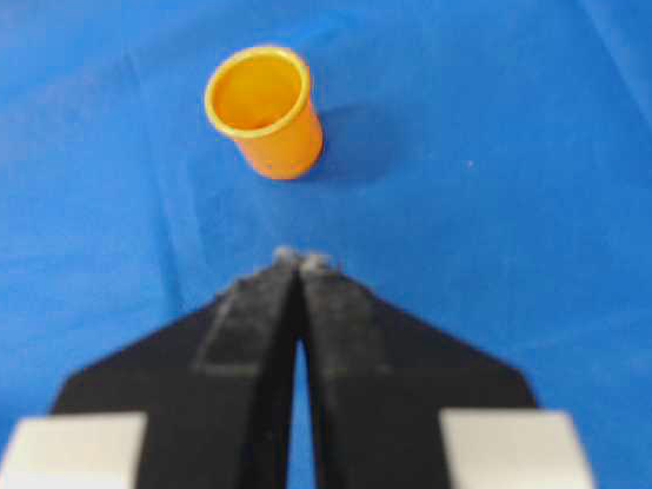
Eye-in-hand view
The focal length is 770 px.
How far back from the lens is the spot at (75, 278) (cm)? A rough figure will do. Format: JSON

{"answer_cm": 47}

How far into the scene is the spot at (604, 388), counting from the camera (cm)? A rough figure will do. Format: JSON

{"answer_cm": 37}

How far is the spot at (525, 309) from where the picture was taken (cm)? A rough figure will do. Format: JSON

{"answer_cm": 39}

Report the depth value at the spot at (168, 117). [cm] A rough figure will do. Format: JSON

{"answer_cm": 50}

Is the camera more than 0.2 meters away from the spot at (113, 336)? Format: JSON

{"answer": true}

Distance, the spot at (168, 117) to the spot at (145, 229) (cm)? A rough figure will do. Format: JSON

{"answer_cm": 8}

